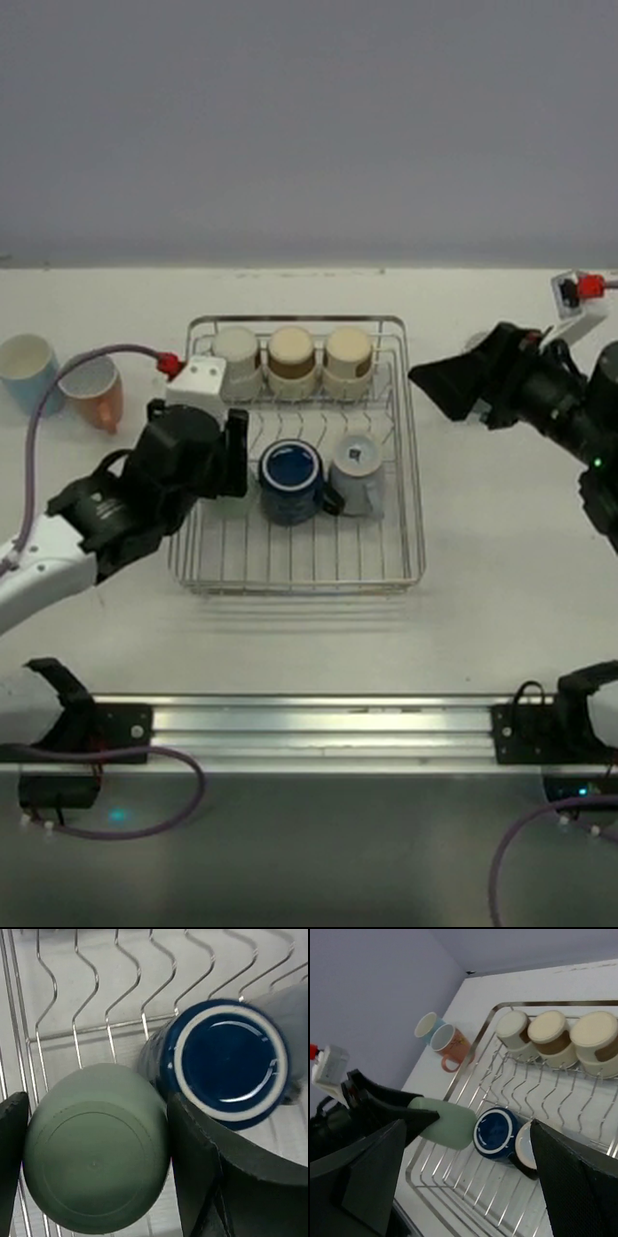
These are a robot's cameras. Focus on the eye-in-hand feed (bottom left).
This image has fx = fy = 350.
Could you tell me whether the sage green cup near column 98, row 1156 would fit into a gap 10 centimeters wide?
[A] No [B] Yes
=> B
